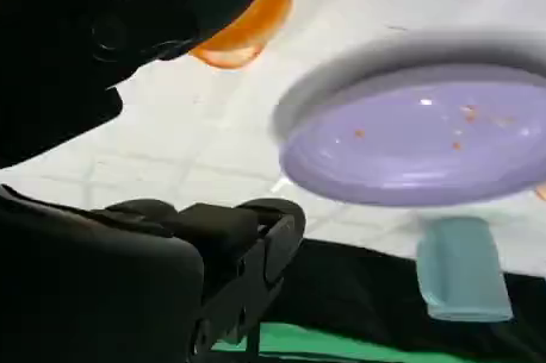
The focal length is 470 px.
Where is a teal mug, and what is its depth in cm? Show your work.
Pixel: (461, 268)
Edge pixels: (419, 282), (500, 263)
Size in pixels = sqrt((500 - 419)^2 + (282 - 263)^2) = 83 px
Real size ≈ 8.5 cm
Distance = focal length * real size / size in pixels = 470 * 8.5 / 83 = 48.1 cm
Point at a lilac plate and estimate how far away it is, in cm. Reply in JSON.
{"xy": [426, 137], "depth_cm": 33.1}
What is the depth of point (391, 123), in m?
0.317
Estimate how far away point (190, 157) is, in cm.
39.5
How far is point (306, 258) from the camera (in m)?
0.884
